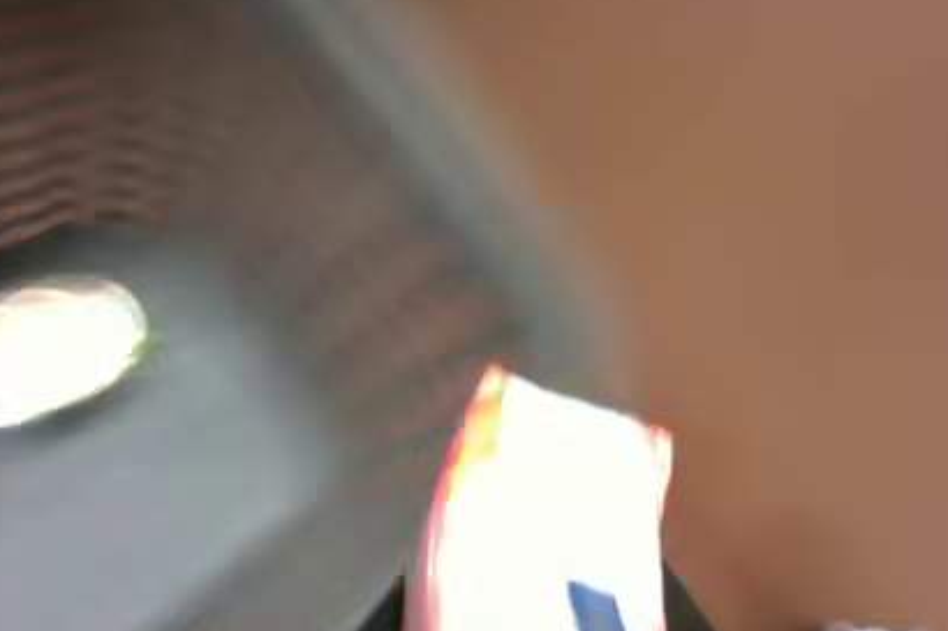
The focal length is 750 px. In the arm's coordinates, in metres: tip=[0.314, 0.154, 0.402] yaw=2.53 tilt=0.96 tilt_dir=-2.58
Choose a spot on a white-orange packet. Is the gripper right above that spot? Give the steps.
White-orange packet: at (539, 523)
Where the gripper would land: (189, 627)
Error right in the image ≈ -0.014 m (measured parallel to the ground, though from here the point appears right of the landing spot)
Error up in the image ≈ 0.004 m
Image right, in the arm's axes = (cos(yaw), sin(yaw)) = (cos(2.53), sin(2.53)) = (-0.819, 0.574)
Image up, in the arm's axes = (-sin(yaw), cos(yaw)) = (-0.574, -0.819)
Move = error right × image right + error up × image up = -0.014 × (-0.819, 0.574) + 0.004 × (-0.574, -0.819) = (0.009, -0.011) m
Goal = tip + move = (0.314, 0.154) + (0.009, -0.011) = (0.323, 0.143) m
Distance to move = √(0.009² + (-0.011)²) = 0.014 m
Lined up (within 0.02 m)? 0.014 < 0.02, so yes
